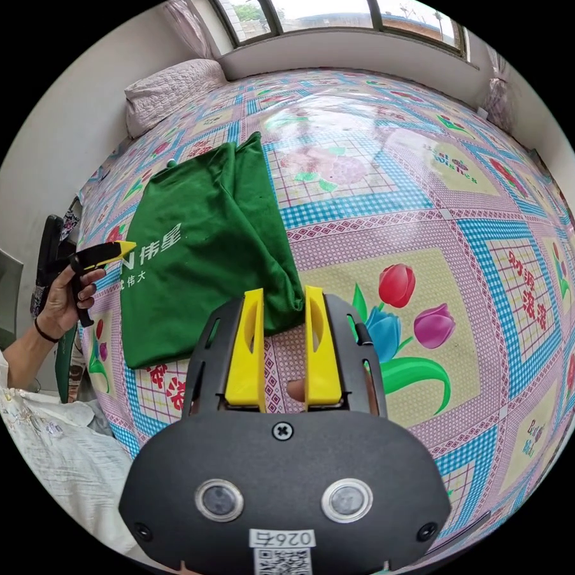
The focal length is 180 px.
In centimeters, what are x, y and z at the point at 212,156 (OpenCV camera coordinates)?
(-14.3, -25.0, 27.4)

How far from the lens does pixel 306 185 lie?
23.5 cm

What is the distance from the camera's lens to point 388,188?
205 millimetres

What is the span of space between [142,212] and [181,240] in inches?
6.82

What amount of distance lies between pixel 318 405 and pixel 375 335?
0.12 meters

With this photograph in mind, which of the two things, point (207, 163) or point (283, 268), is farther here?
point (207, 163)

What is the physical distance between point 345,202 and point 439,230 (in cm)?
12.6

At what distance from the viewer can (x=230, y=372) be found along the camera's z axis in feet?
0.22

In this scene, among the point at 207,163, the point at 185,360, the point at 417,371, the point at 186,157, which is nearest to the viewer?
the point at 417,371

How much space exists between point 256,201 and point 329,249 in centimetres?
11.7

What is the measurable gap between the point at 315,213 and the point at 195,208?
7.29 inches

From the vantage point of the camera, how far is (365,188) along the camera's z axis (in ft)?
0.70

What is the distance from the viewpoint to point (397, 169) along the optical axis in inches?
8.47

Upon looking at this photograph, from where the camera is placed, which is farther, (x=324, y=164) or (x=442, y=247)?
(x=324, y=164)

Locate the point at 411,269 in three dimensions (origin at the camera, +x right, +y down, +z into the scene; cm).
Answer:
(13.0, -2.0, 16.1)

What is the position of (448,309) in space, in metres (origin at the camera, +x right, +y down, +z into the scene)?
(0.166, 0.021, 0.138)

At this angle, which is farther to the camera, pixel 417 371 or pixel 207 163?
pixel 207 163

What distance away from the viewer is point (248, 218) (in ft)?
0.69

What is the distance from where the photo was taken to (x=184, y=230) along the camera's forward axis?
226mm

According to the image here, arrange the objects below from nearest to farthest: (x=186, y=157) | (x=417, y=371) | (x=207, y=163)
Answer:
(x=417, y=371)
(x=207, y=163)
(x=186, y=157)

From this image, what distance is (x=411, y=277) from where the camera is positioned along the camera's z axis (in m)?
0.16

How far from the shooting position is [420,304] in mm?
148

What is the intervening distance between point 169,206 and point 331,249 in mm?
289
